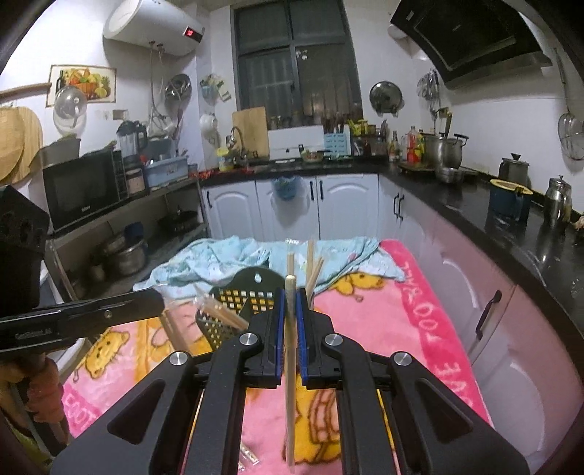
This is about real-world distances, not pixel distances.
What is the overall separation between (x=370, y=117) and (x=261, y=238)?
1381 mm

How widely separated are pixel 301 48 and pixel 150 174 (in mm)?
1781

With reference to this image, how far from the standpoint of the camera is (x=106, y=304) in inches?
3.86

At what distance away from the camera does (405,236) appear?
91.9cm

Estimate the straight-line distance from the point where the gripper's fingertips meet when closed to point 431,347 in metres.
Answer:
0.34

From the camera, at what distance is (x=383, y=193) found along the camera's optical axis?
1.28 meters

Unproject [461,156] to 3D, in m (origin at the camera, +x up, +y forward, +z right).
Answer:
(0.414, 0.813, 0.853)

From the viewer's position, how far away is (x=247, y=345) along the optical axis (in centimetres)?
7.5

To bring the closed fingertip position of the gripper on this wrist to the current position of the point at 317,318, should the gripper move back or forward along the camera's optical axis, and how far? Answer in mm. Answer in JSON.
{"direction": "back", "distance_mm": 32}

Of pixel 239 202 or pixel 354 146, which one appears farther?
pixel 354 146

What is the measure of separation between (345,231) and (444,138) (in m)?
0.91

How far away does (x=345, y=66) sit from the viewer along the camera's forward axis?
1.55 metres

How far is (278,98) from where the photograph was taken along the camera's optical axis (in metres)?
1.84

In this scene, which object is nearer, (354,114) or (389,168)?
(389,168)

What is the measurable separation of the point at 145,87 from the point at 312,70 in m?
1.48

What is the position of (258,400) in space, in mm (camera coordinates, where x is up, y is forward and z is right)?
(-244, 275, -47)

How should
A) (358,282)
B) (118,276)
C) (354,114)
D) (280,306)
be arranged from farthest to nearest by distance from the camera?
(354,114), (118,276), (358,282), (280,306)

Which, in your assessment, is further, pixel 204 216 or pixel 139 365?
pixel 204 216

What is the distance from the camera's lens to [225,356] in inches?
2.72

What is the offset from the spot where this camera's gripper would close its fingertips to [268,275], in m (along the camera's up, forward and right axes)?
(-0.018, 0.207, -0.034)

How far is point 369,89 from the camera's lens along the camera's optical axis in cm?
153.1

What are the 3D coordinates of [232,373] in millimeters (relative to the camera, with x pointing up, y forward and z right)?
(-43, 61, -18)

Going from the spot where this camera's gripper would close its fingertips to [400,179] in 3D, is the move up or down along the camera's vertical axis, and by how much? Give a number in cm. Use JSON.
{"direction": "up", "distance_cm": 30.6}

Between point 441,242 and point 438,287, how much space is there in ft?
0.45

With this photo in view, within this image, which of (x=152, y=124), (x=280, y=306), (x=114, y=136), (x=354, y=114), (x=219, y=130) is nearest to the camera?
(x=280, y=306)

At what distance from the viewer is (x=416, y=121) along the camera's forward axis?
1.53m

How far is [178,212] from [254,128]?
0.99 metres
